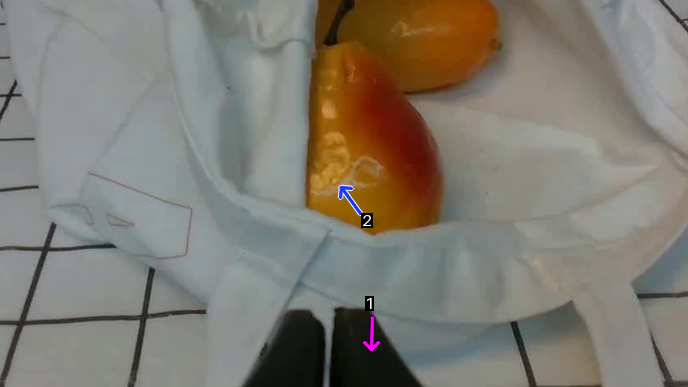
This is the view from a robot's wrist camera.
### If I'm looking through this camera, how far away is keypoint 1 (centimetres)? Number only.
10.0

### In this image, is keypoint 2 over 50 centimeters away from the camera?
No

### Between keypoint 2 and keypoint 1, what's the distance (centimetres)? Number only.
13.7

